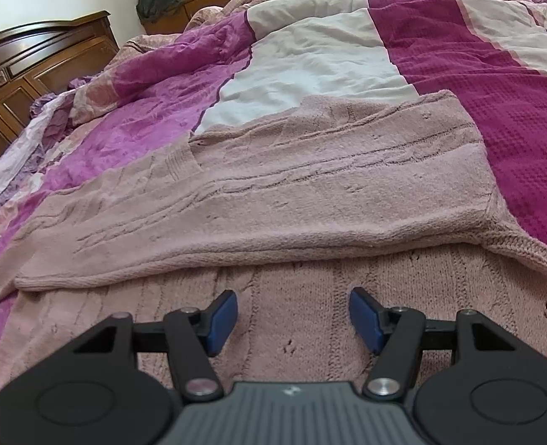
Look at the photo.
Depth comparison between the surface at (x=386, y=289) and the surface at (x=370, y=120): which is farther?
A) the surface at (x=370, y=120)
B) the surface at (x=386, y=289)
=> A
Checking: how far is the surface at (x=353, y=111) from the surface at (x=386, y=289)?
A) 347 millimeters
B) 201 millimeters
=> B
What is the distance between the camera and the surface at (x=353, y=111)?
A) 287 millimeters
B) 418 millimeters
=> A
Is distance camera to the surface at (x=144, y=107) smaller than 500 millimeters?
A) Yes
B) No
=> B
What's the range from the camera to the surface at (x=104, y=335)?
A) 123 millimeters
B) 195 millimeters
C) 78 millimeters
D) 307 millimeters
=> C
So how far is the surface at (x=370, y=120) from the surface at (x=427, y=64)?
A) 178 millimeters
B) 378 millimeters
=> A
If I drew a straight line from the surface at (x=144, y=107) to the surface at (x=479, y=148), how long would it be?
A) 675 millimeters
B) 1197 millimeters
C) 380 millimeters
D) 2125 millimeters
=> A
